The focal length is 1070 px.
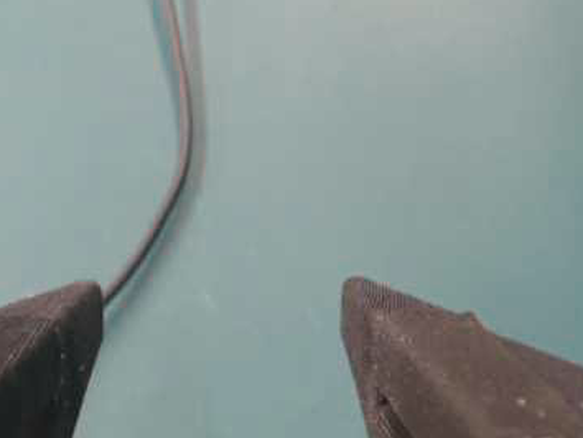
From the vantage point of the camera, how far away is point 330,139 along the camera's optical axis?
338mm

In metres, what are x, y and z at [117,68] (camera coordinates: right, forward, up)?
(-0.058, 0.359, 0.050)

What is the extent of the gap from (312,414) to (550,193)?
0.334 feet

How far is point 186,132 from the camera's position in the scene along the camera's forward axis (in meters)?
0.338

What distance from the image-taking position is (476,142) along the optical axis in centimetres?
33.6

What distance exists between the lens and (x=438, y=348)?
0.109m

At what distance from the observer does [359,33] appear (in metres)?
0.365

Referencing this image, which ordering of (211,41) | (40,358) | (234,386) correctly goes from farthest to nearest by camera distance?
(211,41) → (234,386) → (40,358)

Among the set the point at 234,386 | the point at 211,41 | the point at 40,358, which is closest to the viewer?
the point at 40,358

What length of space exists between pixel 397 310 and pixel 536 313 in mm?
181

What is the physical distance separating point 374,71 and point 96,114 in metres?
0.091

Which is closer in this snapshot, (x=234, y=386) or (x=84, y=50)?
(x=234, y=386)

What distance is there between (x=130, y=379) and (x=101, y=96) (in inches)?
4.21

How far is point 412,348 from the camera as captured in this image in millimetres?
110

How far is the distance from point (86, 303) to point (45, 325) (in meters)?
0.022

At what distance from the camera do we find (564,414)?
90 millimetres

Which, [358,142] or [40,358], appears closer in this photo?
[40,358]

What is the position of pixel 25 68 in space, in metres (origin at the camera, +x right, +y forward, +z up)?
(-0.089, 0.360, 0.051)

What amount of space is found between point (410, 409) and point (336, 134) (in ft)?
0.772

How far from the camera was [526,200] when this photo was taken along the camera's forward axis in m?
0.322

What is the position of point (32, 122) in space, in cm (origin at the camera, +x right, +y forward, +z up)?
(-8.4, 34.5, 3.1)

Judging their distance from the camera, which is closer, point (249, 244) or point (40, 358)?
point (40, 358)

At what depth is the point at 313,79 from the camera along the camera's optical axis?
353mm
